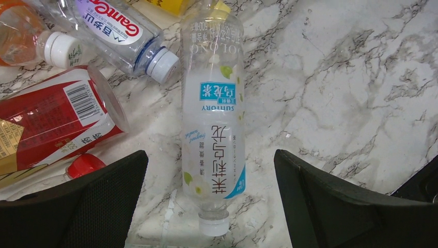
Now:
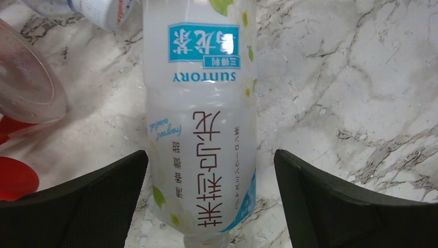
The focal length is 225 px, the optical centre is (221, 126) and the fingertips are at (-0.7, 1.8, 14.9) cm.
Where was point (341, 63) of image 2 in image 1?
[297, 105]
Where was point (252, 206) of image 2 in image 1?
[243, 187]
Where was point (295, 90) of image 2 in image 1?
[269, 121]
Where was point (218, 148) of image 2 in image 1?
[224, 146]
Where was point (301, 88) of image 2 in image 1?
[273, 120]
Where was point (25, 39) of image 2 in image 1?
[110, 87]
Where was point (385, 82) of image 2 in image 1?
[326, 117]
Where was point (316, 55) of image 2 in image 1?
[281, 100]
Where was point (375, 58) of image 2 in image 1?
[318, 103]
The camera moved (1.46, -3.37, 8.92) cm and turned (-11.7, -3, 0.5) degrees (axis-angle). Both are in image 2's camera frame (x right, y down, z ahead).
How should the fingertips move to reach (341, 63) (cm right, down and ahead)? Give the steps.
Match in image 1: (297, 105)
Lens distortion: small
Without the rotation = (297, 105) rotated by (11.7, 3, -0.5) degrees = (314, 55)
Shift in x = 314 - 341 = -27 px
Pixels from centre = 314 - 221 = 93 px
Depth = (focal length * move right - pixels from centre * move ahead) / shift = (225 * 1.46 - 93 * 8.92) / (-27) = (328.5 - 829.56) / (-27) = -501.06 / (-27) = 18.6 cm
Right of the camera = (x - centre x) * depth / focal length = (341 - 221) * 18.6 / 225 = 9.9 cm
Down from the camera = (y - centre y) * depth / focal length = (63 - 126) * 18.6 / 225 = -5.2 cm
From the fingertips = (right, down, depth) - fingertips = (9.9, -5.2, 18.6) - (-0.7, 1.8, 14.9) = (10.6, -7.0, 3.7) cm
If I closed now, would that point be between the fingertips? no
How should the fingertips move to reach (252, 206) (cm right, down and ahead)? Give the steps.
Match in image 1: (243, 187)
Lens distortion: small
Without the rotation = (243, 187) rotated by (11.7, 3, -0.5) degrees = (254, 140)
Shift in y = 140 - 206 = -66 px
Pixels from centre = 140 - 126 = 14 px
Depth = (focal length * move down - pixels from centre * move ahead) / shift = (225 * (-3.37) - 14 * 8.92) / (-66) = (-758.25 - 124.88) / (-66) = -883.13 / (-66) = 13.4 cm
Right of the camera = (x - centre x) * depth / focal length = (252 - 221) * 13.4 / 225 = 1.8 cm
Down from the camera = (y - centre y) * depth / focal length = (206 - 126) * 13.4 / 225 = 4.8 cm
From the fingertips = (right, down, depth) - fingertips = (1.8, 4.8, 13.4) - (-0.7, 1.8, 14.9) = (2.5, 3.0, -1.5) cm
If I closed now, would that point be between the fingertips? maybe
